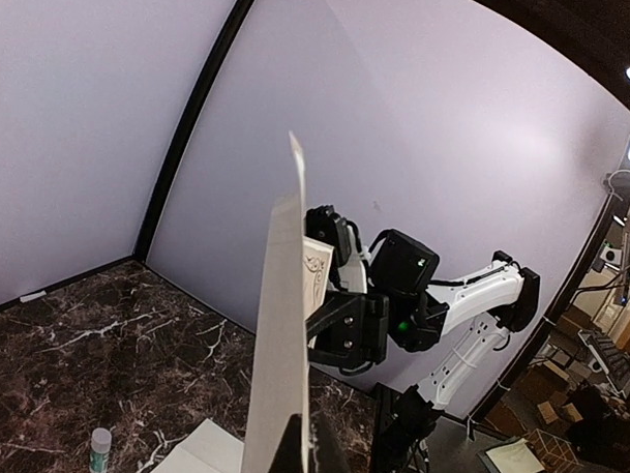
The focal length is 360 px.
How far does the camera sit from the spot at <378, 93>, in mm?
732 millimeters
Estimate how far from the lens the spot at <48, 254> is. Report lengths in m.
0.561 meters
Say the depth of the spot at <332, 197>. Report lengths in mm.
794 millimeters
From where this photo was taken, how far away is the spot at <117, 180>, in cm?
69.0 centimeters
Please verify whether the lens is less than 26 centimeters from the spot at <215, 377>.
nope
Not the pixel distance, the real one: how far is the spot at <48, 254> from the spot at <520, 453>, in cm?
125.1 centimeters
